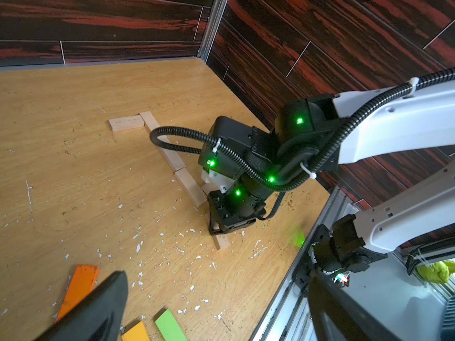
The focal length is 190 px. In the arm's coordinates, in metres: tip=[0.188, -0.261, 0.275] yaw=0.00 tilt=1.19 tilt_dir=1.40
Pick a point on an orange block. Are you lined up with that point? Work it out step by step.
Orange block: pixel (80, 287)
Going straight down, the gripper lands at: (144, 320)
Error right in the image ~ -0.096 m
Error up in the image ~ 0.033 m
Image right, in the arm's axes = (cos(yaw), sin(yaw)) = (cos(0.00), sin(0.00)) = (1.000, 0.000)
Image up, in the arm's axes = (-sin(yaw), cos(yaw)) = (0.000, 1.000)
Move = error right * image right + error up * image up = -0.096 * (1.000, 0.000) + 0.033 * (0.000, 1.000) = (-0.096, 0.033) m
New position = tip + move = (0.188, -0.261) + (-0.096, 0.033) = (0.092, -0.228) m
Length of the move = sqrt((-0.096)**2 + 0.033**2) = 0.102 m
Lined up (within 0.02 m)? 0.102 >= 0.02, so no
